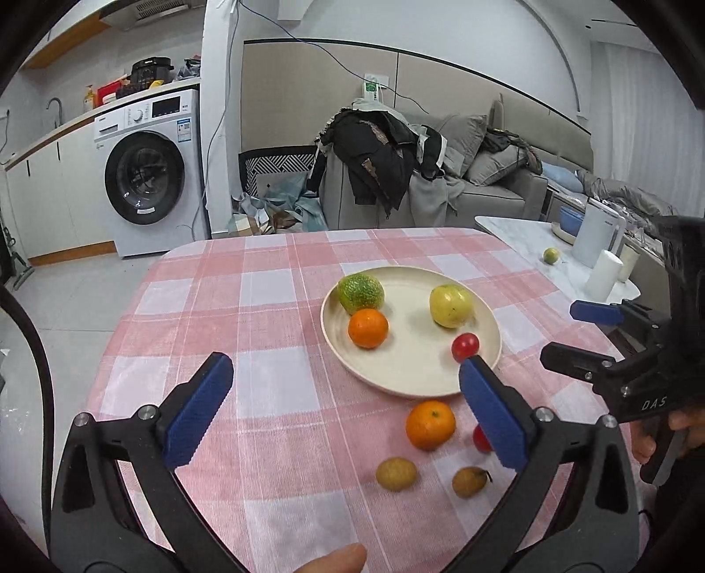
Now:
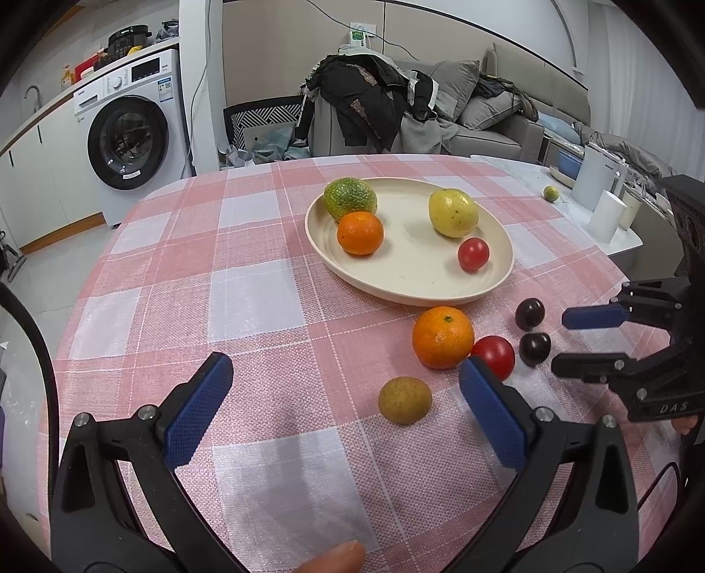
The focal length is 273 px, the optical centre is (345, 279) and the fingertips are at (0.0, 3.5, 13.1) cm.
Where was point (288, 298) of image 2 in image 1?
[305, 384]
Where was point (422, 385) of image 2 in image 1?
[410, 463]
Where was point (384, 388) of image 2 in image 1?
[381, 464]
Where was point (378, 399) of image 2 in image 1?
[376, 471]
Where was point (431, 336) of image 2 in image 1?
[420, 427]
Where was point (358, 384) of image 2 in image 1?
[361, 459]
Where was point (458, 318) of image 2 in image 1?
[444, 413]
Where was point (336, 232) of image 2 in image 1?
[347, 326]
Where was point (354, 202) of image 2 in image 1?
[364, 299]
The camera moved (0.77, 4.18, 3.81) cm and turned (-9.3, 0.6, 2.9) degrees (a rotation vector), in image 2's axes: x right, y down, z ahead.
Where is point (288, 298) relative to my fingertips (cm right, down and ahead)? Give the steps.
In image 1: (305, 384)
Lens distortion: too large to triangulate
Depth by eye: about 19.1 cm
Right of the camera = (x - centre x) * depth / focal length = (288 - 345) * 19.1 / 273 = -4.0 cm
Down from the camera = (y - centre y) * depth / focal length = (298 - 279) * 19.1 / 273 = 1.3 cm
Offset = (right, down, depth) - fingertips = (-4.0, 1.3, 19.1) - (0.0, 3.5, 13.1) = (-4.0, -2.2, 6.0) cm
Between the fingers? no
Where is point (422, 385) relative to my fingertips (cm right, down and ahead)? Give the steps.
In image 1: (410, 463)
Lens distortion: too large to triangulate
Depth by eye: about 12.4 cm
Right of the camera: about 3.8 cm
Down from the camera: about 5.2 cm
Offset = (right, down, depth) - fingertips = (3.8, 5.2, 12.4) - (0.0, 3.5, 13.1) = (3.8, 1.7, -0.7) cm
Between the fingers? maybe
